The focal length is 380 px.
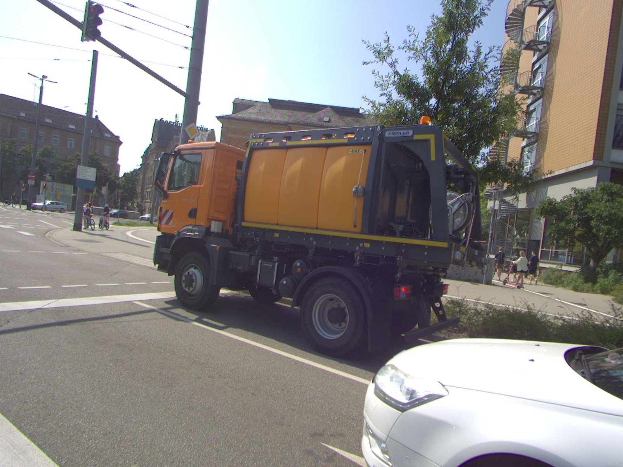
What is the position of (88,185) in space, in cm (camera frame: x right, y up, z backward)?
(-1340, 278, -2387)

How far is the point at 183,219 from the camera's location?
288 inches

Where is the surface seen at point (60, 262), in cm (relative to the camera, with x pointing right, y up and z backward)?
(-700, -79, -1103)

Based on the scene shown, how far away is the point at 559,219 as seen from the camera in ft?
76.0

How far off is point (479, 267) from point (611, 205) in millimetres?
19768

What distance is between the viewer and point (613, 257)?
25729 millimetres

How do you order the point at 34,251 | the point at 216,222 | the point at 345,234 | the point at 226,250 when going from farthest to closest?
the point at 34,251 → the point at 216,222 → the point at 226,250 → the point at 345,234

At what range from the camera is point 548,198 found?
931 inches

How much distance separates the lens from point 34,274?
28.3ft

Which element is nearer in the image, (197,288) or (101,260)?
(197,288)

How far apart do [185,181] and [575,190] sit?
76.1 ft

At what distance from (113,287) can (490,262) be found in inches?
291

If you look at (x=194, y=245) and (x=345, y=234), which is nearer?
(x=345, y=234)

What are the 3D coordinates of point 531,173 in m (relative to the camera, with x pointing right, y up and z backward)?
(3.90, 1.02, -6.69)

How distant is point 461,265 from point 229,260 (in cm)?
377

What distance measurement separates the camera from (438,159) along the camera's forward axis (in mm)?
4576

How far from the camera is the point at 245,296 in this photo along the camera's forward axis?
9.25m

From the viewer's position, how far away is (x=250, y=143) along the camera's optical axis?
21.2ft

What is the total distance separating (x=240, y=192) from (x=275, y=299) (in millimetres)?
2937

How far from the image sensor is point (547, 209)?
23.2 m

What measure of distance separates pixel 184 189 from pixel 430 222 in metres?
4.56

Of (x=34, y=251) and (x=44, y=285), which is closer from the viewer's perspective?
(x=44, y=285)

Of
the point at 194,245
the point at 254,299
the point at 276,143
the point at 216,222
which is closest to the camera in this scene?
the point at 276,143
